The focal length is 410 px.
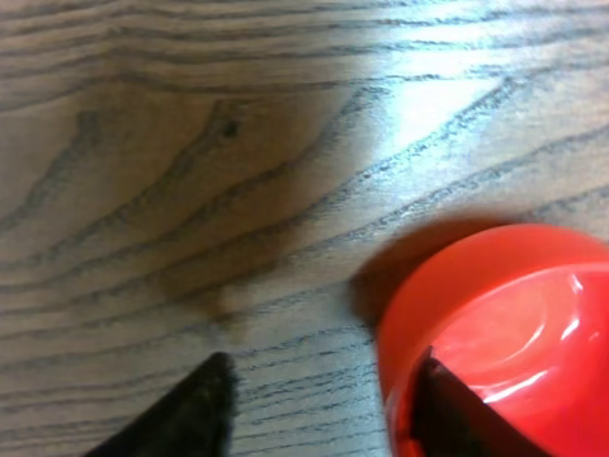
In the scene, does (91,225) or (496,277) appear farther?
(91,225)

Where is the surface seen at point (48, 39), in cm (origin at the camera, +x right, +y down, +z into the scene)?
(-5.3, -4.0, 8.9)

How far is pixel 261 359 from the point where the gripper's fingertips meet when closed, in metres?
0.02

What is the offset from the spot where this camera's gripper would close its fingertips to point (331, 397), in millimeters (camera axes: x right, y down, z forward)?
(3, 12, 17)

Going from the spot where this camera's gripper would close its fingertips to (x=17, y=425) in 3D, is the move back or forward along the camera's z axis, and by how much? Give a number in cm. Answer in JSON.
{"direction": "forward", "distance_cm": 2.2}

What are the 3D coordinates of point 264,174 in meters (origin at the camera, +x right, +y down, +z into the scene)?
(-0.009, -0.012, 0.096)

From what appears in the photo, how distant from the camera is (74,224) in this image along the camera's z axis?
100 millimetres

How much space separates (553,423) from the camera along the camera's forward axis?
0.316 ft

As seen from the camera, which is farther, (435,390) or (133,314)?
(133,314)

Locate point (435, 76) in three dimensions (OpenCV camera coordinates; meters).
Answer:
(0.029, -0.033, 0.089)

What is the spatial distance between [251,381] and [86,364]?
0.141 ft

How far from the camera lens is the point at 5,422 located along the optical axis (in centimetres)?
11.6

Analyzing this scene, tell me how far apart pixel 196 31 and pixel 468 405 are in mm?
89

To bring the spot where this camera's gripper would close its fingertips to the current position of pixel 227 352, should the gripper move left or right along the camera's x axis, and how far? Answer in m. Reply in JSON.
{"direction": "left", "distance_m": 0.025}

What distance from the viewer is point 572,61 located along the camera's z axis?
8.7 centimetres

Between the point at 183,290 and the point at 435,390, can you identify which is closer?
the point at 435,390

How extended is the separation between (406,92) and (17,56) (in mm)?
83

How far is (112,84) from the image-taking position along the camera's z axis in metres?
0.09

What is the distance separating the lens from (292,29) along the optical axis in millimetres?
87

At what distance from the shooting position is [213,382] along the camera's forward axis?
0.08 metres

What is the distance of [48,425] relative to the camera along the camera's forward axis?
0.382 ft

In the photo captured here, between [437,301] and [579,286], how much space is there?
0.04 metres

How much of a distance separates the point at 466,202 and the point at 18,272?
0.360 ft

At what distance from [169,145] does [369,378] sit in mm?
78

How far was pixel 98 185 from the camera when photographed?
0.10 metres
